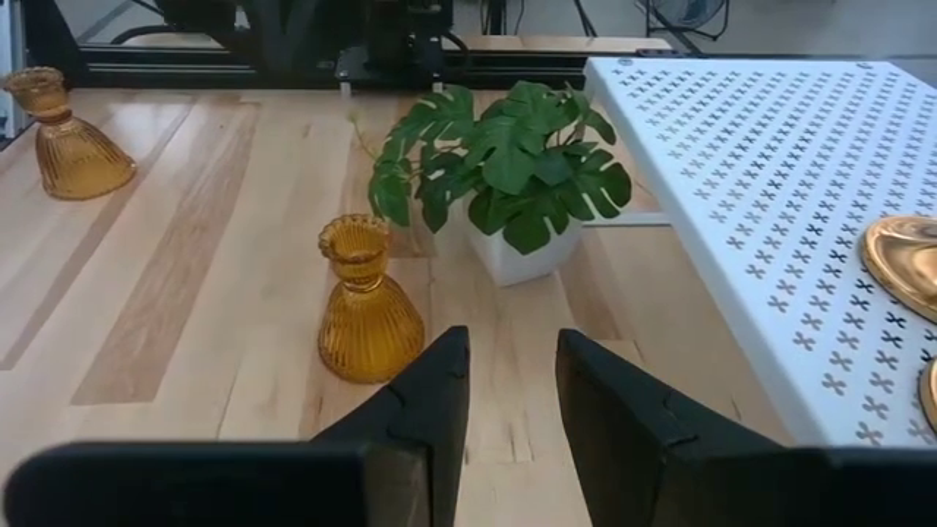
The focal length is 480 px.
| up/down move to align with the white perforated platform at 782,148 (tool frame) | 2.7 cm up |
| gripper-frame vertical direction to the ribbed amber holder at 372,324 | down |
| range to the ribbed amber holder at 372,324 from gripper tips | 19.0 cm |
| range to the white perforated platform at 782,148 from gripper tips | 21.8 cm |
